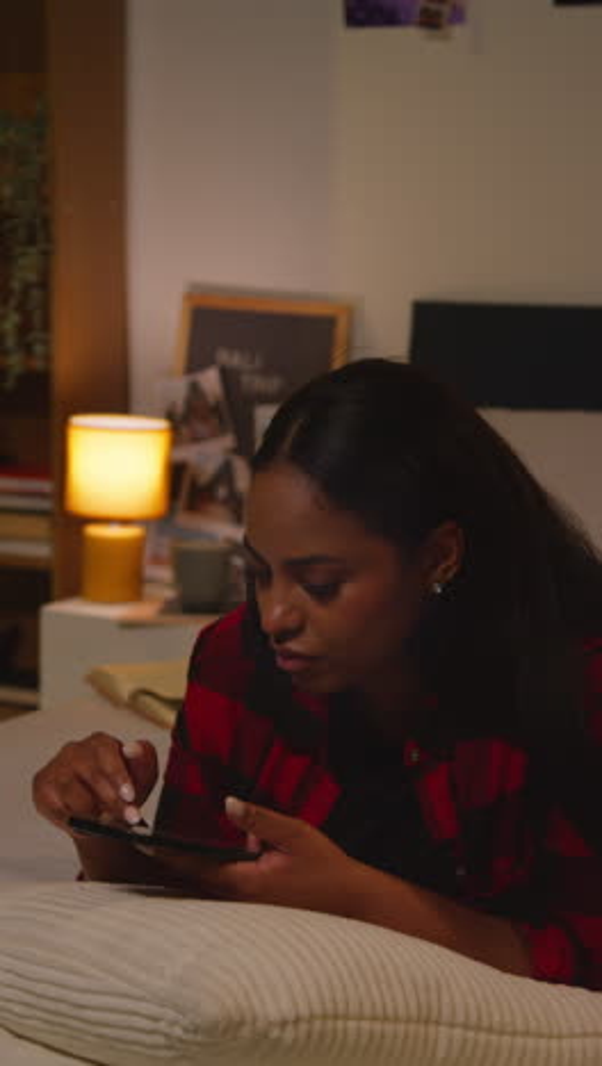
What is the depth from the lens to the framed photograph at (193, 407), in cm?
324.0
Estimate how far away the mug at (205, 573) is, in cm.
280.3
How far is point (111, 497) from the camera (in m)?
3.006
